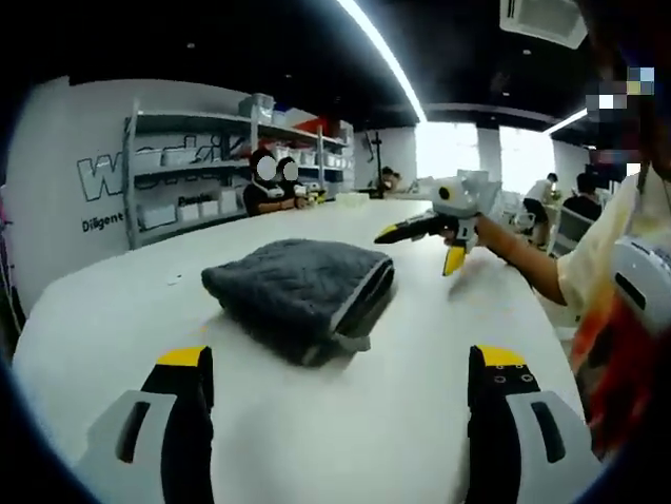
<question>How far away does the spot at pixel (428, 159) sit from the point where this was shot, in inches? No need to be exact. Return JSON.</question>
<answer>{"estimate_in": 203}</answer>
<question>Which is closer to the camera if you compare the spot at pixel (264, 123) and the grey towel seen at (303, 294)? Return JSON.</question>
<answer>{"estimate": "grey towel seen at (303, 294)"}</answer>
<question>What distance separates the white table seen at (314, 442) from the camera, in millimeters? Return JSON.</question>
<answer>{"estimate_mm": 99}</answer>
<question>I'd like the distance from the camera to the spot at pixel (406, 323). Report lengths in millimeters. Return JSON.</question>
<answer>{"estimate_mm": 221}</answer>
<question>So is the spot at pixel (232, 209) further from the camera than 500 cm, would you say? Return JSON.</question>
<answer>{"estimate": false}</answer>
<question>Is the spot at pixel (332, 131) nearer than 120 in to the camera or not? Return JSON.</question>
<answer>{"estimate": false}</answer>
